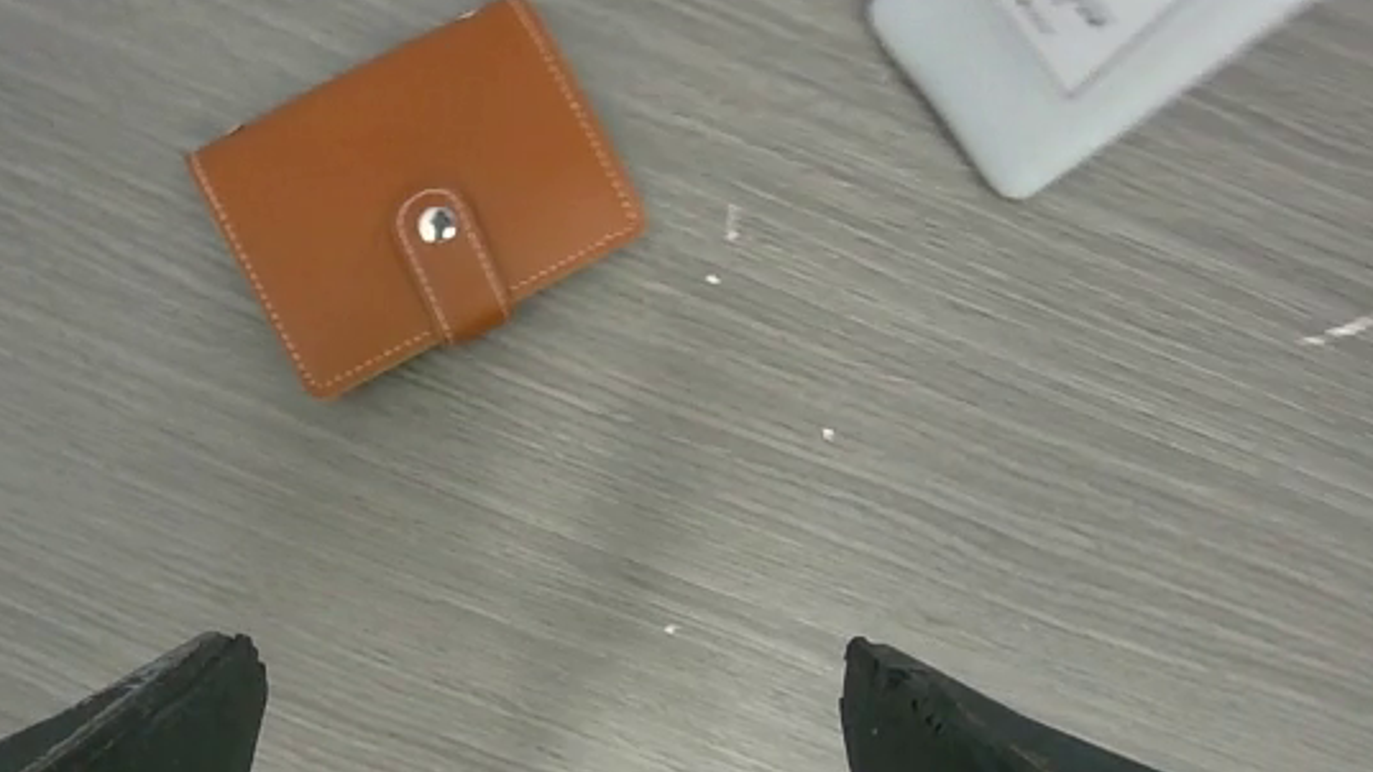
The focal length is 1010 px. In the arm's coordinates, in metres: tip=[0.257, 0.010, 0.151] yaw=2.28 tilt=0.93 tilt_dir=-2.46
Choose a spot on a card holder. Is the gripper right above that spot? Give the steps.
Card holder: at (415, 221)
Where the gripper would land: (531, 628)
Gap right in the picture ≈ -0.032 m
Gap up in the picture ≈ 0.108 m
Picture right, in the arm's axes = (cos(yaw), sin(yaw)) = (cos(2.28), sin(2.28)) = (-0.651, 0.759)
Picture up, in the arm's axes = (-sin(yaw), cos(yaw)) = (-0.759, -0.651)
Move = gap right × picture right + gap up × picture up = -0.032 × (-0.651, 0.759) + 0.108 × (-0.759, -0.651) = (-0.061, -0.095) m
Target = tip + move = (0.257, 0.010) + (-0.061, -0.095) = (0.196, -0.085) m
Distance to move = √((-0.061)² + (-0.095)²) = 0.113 m
Lined up (within 0.02 m)? 0.113 ≥ 0.02, so no
